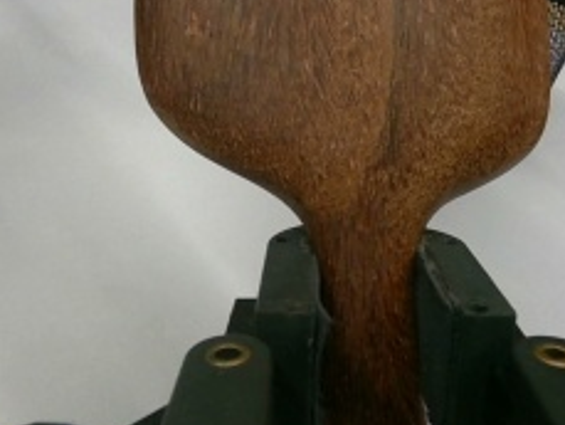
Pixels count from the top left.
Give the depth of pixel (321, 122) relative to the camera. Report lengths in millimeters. Around 84mm
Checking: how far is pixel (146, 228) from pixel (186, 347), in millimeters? Around 62mm
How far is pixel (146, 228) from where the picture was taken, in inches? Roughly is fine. Around 9in
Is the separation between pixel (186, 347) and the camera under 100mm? No
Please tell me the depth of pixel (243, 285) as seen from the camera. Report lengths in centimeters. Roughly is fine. Around 22cm
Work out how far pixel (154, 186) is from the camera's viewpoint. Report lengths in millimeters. Around 255mm
